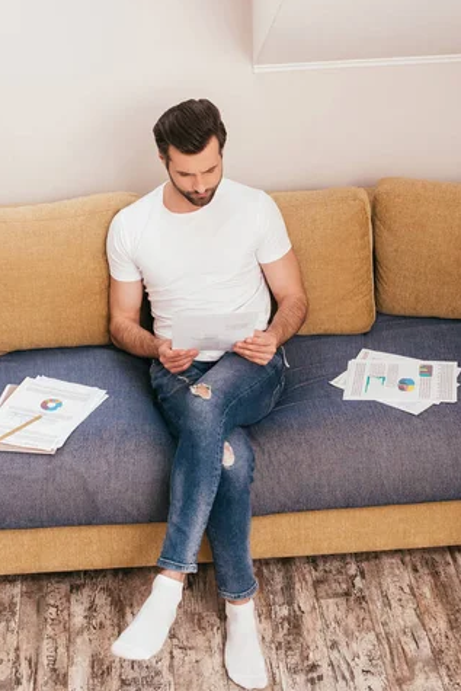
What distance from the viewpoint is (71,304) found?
2.90m

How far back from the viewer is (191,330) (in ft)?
8.23

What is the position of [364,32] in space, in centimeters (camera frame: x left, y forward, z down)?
(-38, 286, -89)

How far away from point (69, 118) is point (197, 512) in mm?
1449

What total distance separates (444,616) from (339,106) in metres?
1.62

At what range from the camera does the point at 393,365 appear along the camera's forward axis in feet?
9.20

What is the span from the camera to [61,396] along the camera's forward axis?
2.69 meters

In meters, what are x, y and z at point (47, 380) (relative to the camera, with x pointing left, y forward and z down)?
(0.50, 2.78, 0.10)

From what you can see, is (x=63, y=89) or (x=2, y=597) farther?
(x=63, y=89)

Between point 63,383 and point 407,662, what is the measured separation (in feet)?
3.75

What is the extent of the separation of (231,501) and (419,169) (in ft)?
4.92

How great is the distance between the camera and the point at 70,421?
257 centimetres

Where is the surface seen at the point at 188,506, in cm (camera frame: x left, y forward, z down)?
(10, 234, 37)

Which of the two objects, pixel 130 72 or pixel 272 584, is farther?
pixel 130 72

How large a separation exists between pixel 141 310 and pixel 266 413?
1.94 feet

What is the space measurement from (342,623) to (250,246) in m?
1.00

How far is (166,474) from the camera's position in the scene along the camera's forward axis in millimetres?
2464

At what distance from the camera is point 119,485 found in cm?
246

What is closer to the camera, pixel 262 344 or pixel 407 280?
pixel 262 344

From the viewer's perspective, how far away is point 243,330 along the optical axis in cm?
252

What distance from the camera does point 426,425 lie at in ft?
8.29
